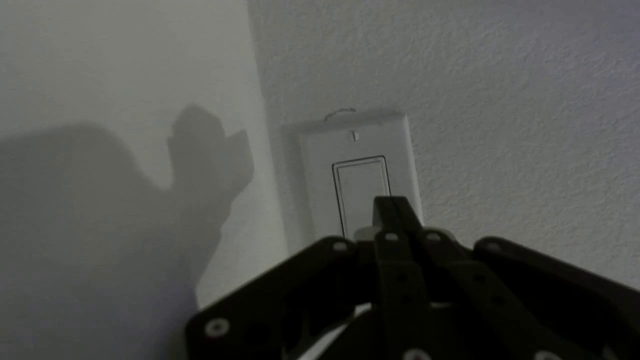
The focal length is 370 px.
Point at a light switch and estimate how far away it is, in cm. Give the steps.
Location: (361, 178)
Edge pixels: (338, 202), (389, 193)
Size in the image = sqrt((389 - 338)**2 + (202 - 193)**2) = 52 px
Physical size ~ 3.3 cm
Depth = focal length * physical size / size in the image = 370 * 3.3 / 52 = 23.5 cm
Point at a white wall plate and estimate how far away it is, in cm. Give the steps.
Location: (356, 145)
Edge pixels: (307, 183), (414, 166)
Size in the image = sqrt((414 - 307)**2 + (183 - 166)**2) = 108 px
Physical size ~ 6.9 cm
Depth = focal length * physical size / size in the image = 370 * 6.9 / 108 = 23.6 cm
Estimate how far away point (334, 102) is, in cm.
23.4
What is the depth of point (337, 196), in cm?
23.5
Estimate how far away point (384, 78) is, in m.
0.230
